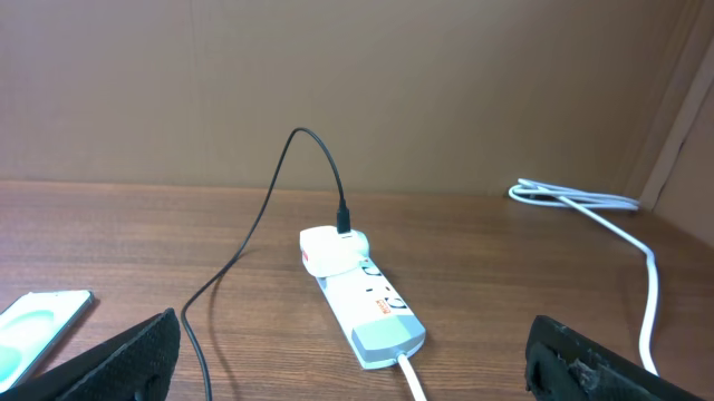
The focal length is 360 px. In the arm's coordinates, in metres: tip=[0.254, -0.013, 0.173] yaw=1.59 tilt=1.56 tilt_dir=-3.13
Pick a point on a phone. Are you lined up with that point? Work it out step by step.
Phone: pixel (40, 315)
Where the gripper would land if lowered vertically: below the image
Offset right in the image: about -0.284 m
Offset up in the image: about 0.185 m
Image right, in the arm's axes = (cos(yaw), sin(yaw)) = (cos(1.59), sin(1.59)) = (-0.019, 1.000)
Image up, in the arm's axes = (-sin(yaw), cos(yaw)) = (-1.000, -0.019)
Move = offset right * image right + offset up * image up = -0.284 * (-0.019, 1.000) + 0.185 * (-1.000, -0.019) = (-0.180, -0.288) m
Goal = tip + move = (0.254, -0.013) + (-0.180, -0.288) = (0.074, -0.301) m
Distance to move = sqrt((-0.180)^2 + (-0.288)^2) = 0.340 m
Lined up (within 0.02 m)? 0.340 >= 0.02, so no
